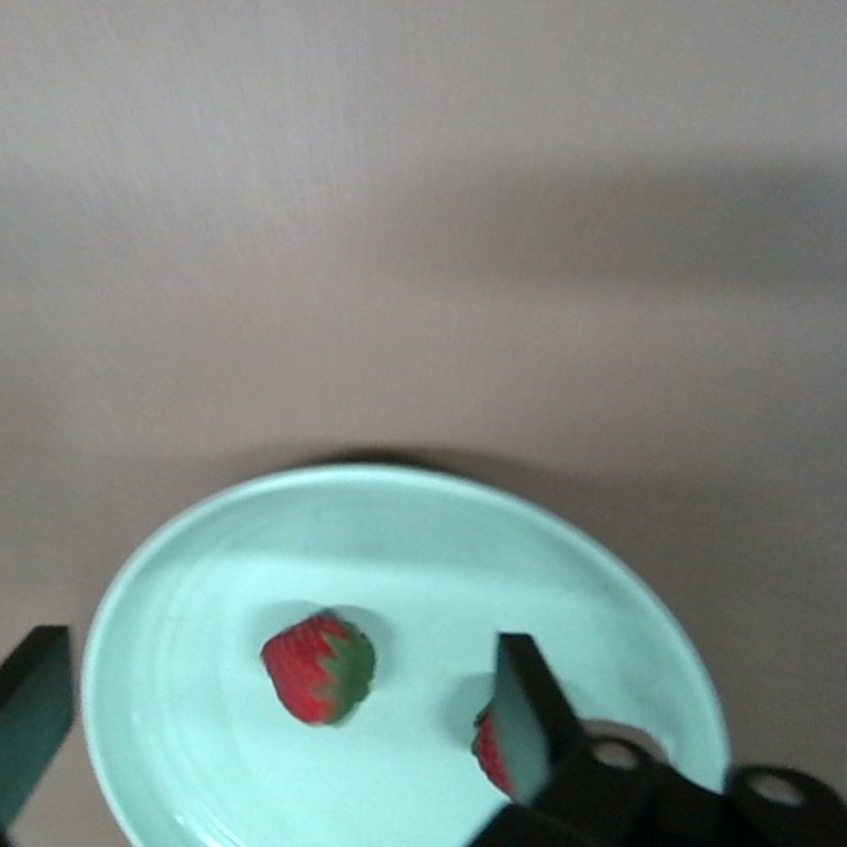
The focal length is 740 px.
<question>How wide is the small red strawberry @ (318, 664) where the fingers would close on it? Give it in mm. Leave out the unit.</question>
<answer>33</answer>
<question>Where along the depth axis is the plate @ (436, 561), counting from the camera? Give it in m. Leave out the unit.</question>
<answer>0.229</answer>
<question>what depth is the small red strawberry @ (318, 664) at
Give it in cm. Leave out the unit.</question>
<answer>23.1</answer>
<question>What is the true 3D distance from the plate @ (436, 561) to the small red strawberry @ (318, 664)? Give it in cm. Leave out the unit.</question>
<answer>4.9</answer>
